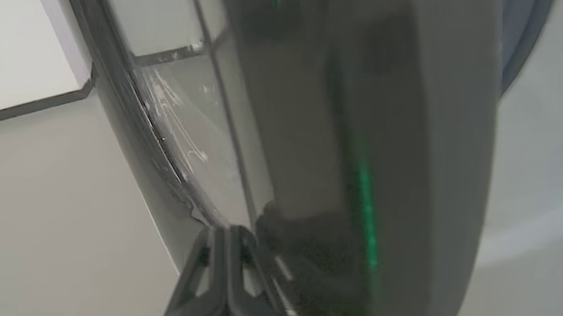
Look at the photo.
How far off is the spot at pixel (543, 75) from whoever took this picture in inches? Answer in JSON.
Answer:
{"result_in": 9.6}
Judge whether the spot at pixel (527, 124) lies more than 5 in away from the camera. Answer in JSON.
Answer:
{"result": true}
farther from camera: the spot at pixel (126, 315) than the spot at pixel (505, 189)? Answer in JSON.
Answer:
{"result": true}
